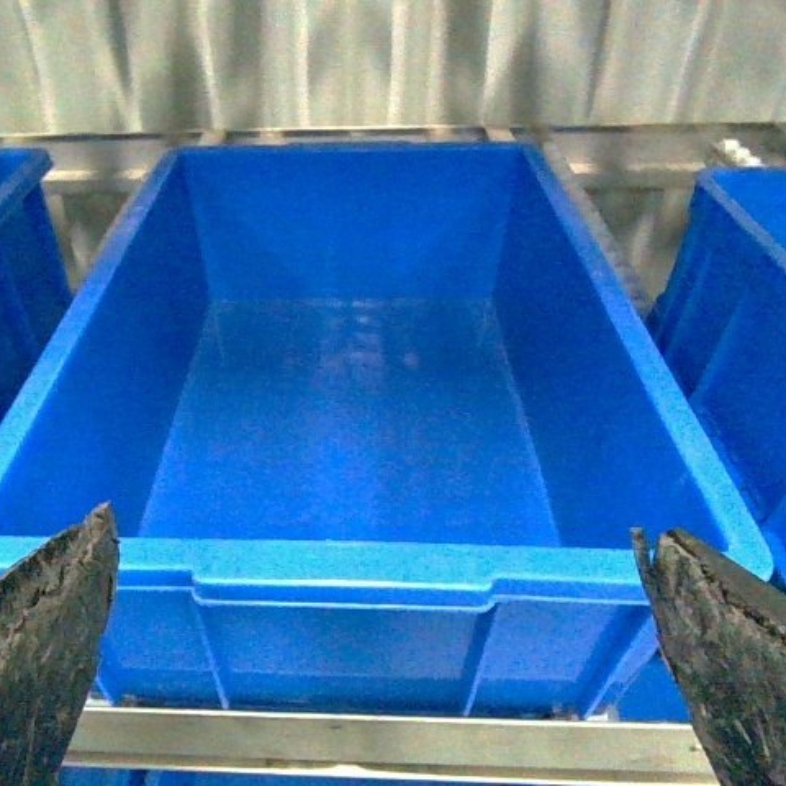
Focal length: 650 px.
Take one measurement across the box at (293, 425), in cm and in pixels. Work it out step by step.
Actual span: about 35.0 cm
Opposite edges: (4, 421), (703, 433)
Span in the image = sqrt((703 - 4)^2 + (433 - 421)^2) = 699 px
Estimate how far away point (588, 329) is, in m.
0.44
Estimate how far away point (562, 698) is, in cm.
36.2
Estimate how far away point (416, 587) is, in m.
0.26
